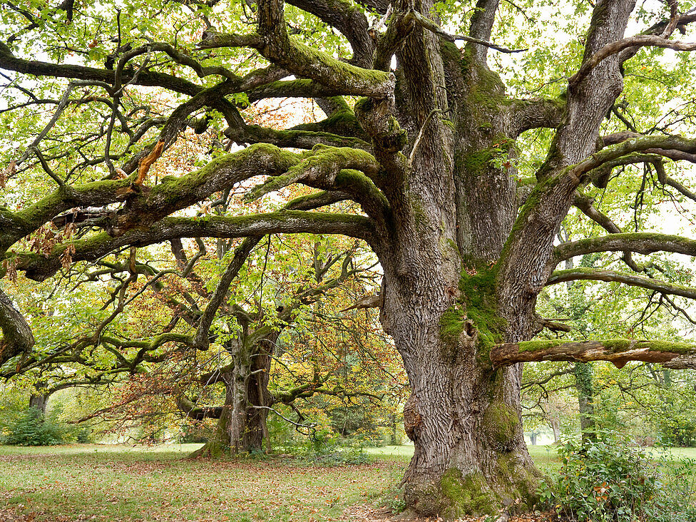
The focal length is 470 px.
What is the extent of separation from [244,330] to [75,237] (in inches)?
363

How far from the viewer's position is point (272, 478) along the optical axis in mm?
12008

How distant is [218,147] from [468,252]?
5.47 meters

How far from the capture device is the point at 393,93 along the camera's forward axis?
552 cm

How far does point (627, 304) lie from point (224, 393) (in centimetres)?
1865

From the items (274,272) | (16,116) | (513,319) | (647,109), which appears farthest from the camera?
(274,272)

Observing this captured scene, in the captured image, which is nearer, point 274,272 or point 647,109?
point 647,109

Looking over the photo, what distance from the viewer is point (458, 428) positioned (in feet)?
21.2

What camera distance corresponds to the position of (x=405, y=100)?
24.9 feet

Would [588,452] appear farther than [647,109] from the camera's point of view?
No

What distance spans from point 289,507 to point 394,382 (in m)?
9.37

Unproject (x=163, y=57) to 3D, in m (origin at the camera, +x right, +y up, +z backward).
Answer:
(-2.81, 3.11, -7.31)

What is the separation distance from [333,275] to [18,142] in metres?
10.2

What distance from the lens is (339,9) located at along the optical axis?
24.7ft

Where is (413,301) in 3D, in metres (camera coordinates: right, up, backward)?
(0.98, -0.60, -7.03)

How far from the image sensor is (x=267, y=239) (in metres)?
9.08

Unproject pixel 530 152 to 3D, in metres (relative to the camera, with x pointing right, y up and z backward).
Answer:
(4.88, 2.91, -12.60)

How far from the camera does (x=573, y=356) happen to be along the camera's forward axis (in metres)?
5.70

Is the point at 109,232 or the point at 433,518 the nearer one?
the point at 109,232

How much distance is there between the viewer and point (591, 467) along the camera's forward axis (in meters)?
5.78

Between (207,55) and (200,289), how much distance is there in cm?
959

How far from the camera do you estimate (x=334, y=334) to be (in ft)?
56.0

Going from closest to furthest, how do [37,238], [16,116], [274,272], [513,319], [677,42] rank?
[37,238], [677,42], [513,319], [16,116], [274,272]
